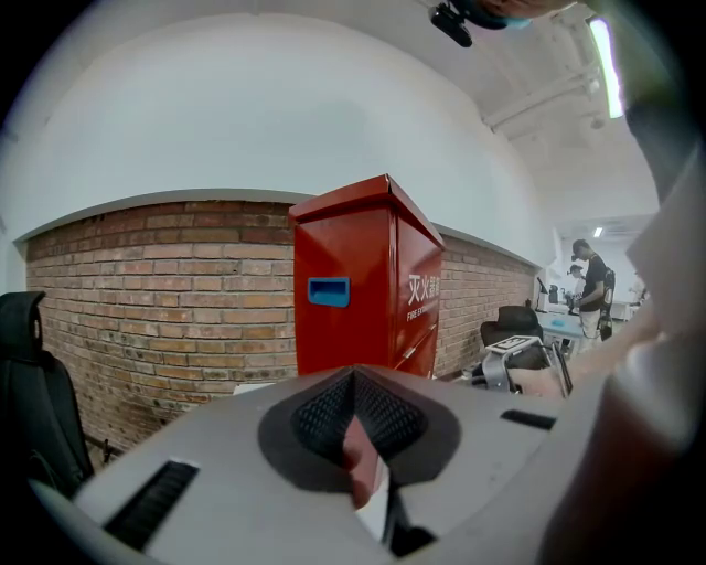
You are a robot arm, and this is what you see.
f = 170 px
**In this picture, how far from the camera is the red fire extinguisher box at (353, 288)?
(A) 19.9 cm
(B) 29.8 cm**
A

**In this picture, how far from the camera is point (367, 349)?
(A) 18.8 cm
(B) 10.6 cm**
A

**In this picture, how far from the camera is point (289, 163)?
(A) 27.4 cm
(B) 44.6 cm
(C) 16.8 cm
(D) 10.3 cm**
B

**In this picture, how far from the camera is point (348, 304)?
(A) 20.2 cm
(B) 34.1 cm**
A

**In this picture, how far from the camera is point (234, 148)?
(A) 37.4 cm
(B) 24.3 cm**
A

**In this picture, how far from the camera is point (343, 136)?
(A) 50.2 cm
(B) 154.2 cm
(C) 88.0 cm**
A

**Distance from point (348, 304) to the red fire extinguisher box at (353, 288)?
(A) 0.5 cm
(B) 1.0 cm
(C) 0.3 cm
(D) 2.0 cm**
D

